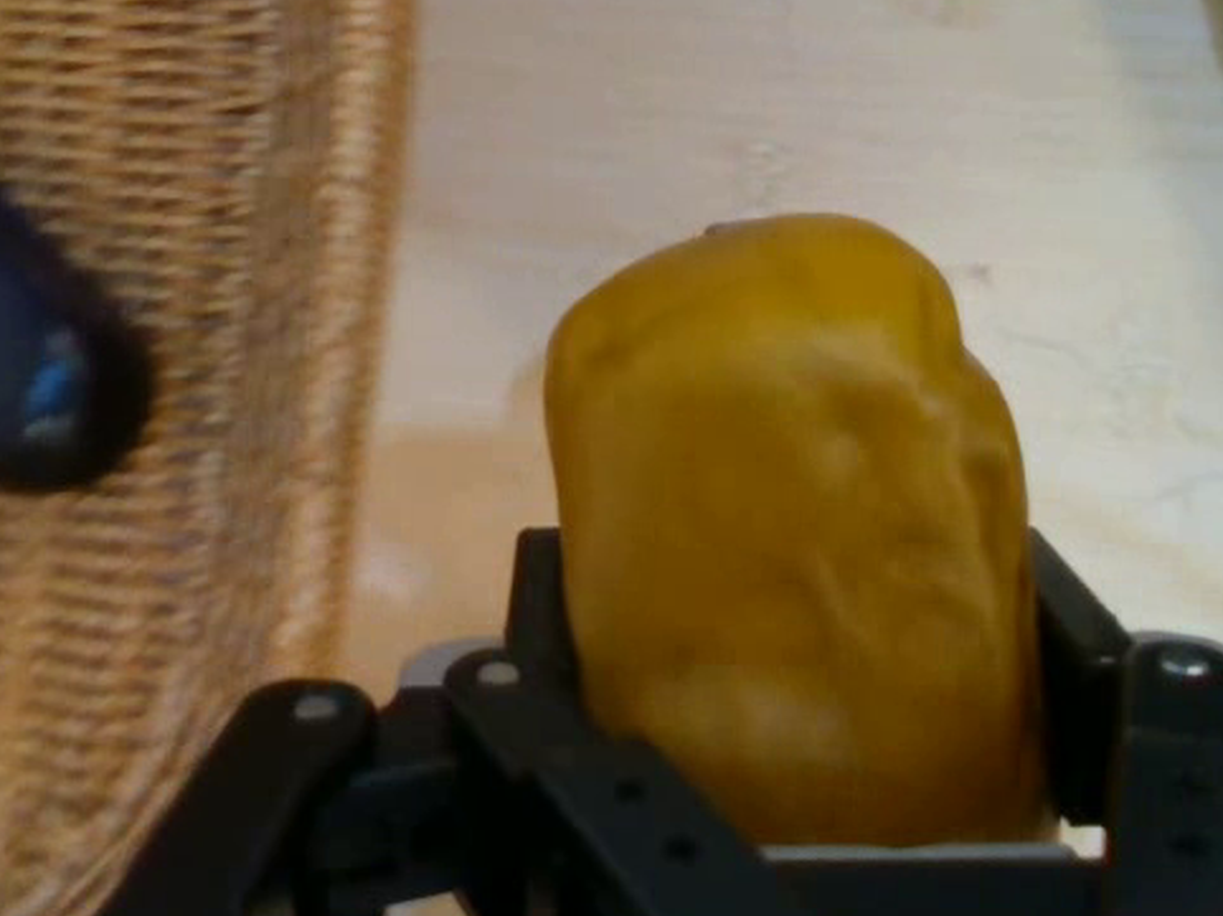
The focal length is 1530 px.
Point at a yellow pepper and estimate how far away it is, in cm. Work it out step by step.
Pixel: (797, 518)
Edge pixels: (565, 560), (1027, 514)
Apparent span = √((1027 - 565)² + (560 - 514)²) = 464 px
True span ≈ 4.6 cm
Distance = focal length · true span / apparent span = 1530 · 4.6 / 464 = 15.2 cm
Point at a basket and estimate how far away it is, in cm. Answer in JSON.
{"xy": [13, 696], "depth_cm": 31.6}
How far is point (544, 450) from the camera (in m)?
0.312
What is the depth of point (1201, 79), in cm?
29.2
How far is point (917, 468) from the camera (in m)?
0.146
